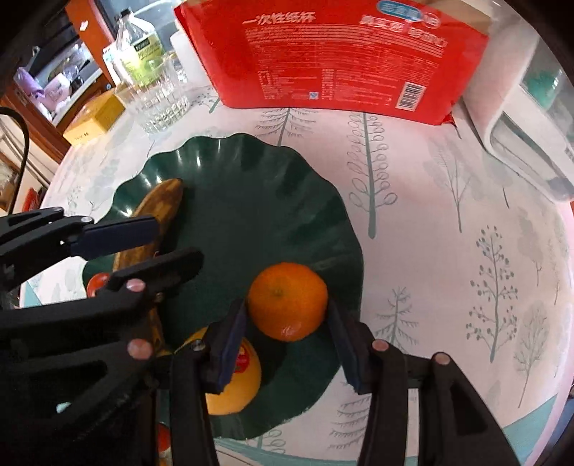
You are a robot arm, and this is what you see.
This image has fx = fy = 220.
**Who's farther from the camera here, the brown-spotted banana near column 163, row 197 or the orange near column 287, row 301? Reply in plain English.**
In terms of distance to the camera, between the brown-spotted banana near column 163, row 197 and the orange near column 287, row 301 the larger belongs to the brown-spotted banana.

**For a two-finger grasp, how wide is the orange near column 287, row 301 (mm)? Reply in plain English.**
The orange near column 287, row 301 is roughly 44 millimetres across.

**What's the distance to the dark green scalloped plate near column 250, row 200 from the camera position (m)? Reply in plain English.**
The distance from the camera to the dark green scalloped plate near column 250, row 200 is 0.165 metres.

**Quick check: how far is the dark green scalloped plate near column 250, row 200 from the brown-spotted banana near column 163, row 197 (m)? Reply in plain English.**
The estimated distance from the brown-spotted banana near column 163, row 197 to the dark green scalloped plate near column 250, row 200 is 0.071 metres.

